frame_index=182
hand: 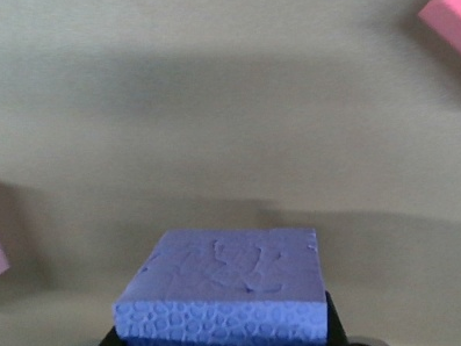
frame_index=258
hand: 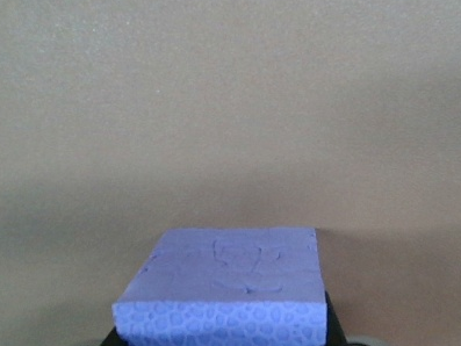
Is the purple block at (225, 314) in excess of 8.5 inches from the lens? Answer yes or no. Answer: No
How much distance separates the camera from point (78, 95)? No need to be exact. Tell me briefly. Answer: Approximately 7 inches.
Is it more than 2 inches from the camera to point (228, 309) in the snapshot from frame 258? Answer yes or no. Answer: Yes
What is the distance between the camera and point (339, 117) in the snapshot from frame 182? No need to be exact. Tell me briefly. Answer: Point (339, 117) in the snapshot from frame 182 sits about 8 inches away.
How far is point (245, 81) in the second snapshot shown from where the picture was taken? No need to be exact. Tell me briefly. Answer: The depth is 7 inches.
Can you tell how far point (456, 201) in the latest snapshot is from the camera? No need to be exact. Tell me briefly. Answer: 7 inches or so.
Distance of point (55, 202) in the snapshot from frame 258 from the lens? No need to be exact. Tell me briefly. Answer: Close to 8 inches.
